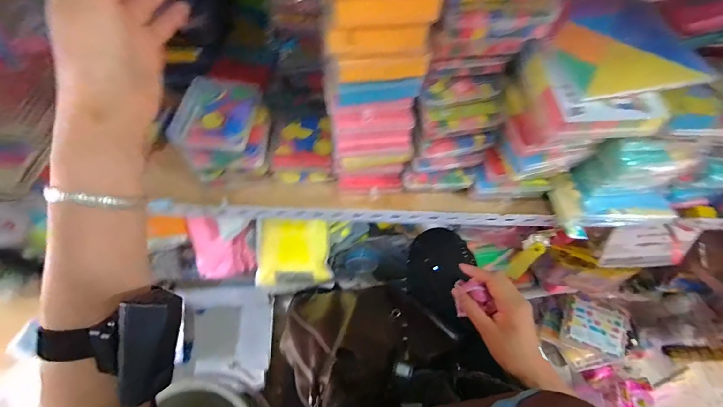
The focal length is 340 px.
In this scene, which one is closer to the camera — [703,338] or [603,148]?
[603,148]

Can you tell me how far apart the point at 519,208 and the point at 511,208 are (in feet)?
0.035

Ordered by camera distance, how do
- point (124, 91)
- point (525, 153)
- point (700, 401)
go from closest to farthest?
point (124, 91) → point (525, 153) → point (700, 401)

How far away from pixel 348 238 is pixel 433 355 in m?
0.268

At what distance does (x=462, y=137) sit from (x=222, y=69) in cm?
36.7

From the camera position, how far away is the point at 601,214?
41.7 cm

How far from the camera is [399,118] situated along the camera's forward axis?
0.366m

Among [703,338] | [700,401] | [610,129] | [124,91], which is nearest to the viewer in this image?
[124,91]

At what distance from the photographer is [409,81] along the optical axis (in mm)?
333

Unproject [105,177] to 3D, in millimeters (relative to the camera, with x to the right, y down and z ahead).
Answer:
(-169, -17, 226)

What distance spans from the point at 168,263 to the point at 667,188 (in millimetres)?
914

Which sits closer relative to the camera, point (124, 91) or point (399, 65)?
point (124, 91)

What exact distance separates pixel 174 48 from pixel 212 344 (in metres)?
0.691

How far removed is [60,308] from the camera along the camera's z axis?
0.228 m

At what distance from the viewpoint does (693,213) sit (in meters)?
0.457

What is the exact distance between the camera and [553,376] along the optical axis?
39.9 centimetres

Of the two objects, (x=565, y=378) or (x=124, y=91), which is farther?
(x=565, y=378)

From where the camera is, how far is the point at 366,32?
28.2cm

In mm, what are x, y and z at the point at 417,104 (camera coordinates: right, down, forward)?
(59, -105, 361)

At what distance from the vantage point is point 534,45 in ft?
1.012

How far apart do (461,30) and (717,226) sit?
44.8 centimetres

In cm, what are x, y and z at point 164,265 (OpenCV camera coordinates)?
(-45.2, 14.2, 78.6)

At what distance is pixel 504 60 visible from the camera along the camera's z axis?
331 millimetres
